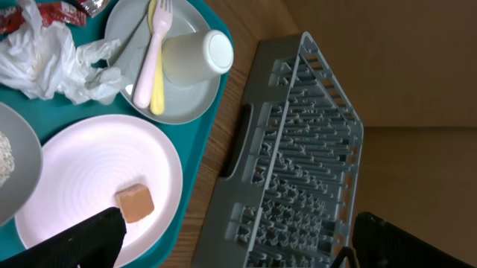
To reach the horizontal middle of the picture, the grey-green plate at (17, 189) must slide right.
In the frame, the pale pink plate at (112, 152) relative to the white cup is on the left.
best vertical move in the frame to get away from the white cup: down
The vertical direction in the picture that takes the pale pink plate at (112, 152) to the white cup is up.
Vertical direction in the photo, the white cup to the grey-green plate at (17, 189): down.
